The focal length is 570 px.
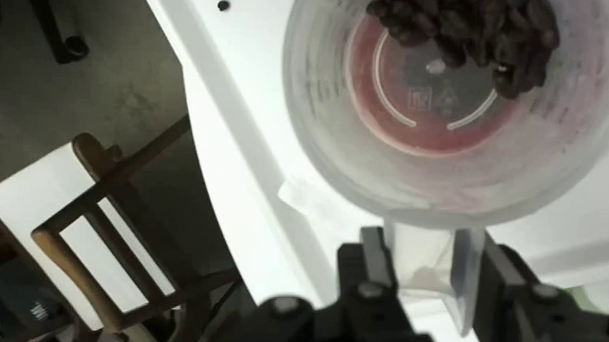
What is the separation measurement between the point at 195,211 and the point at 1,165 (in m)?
0.880

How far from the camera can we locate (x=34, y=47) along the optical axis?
1.698 m

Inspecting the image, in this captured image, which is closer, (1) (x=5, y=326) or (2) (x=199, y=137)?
(2) (x=199, y=137)

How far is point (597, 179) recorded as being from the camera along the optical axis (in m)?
0.358

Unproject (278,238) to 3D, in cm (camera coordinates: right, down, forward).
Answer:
(-2.2, 5.9, 49.1)

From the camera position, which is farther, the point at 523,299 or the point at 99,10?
the point at 99,10

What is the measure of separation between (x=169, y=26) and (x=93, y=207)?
1.972 ft

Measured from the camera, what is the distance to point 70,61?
1.638 metres

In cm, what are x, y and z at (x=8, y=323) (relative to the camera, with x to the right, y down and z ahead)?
(-72.0, 37.1, 137.4)

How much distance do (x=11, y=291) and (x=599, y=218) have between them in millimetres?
1361

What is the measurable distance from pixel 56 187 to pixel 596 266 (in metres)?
1.060

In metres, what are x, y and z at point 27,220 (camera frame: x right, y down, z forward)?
(-0.612, 0.110, 1.262)

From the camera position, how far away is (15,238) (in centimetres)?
133.9

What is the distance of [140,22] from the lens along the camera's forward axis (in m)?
1.440

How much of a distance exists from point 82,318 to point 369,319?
4.259 feet

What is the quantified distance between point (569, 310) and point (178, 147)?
1447 millimetres

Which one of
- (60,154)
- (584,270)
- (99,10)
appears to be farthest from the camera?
(99,10)

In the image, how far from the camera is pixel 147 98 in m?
1.526

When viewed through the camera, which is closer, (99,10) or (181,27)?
(181,27)

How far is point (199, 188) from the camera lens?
60.07 inches

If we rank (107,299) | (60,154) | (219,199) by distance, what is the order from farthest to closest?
(60,154), (107,299), (219,199)

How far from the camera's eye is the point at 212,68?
0.475 metres

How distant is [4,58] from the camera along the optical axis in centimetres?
178.1
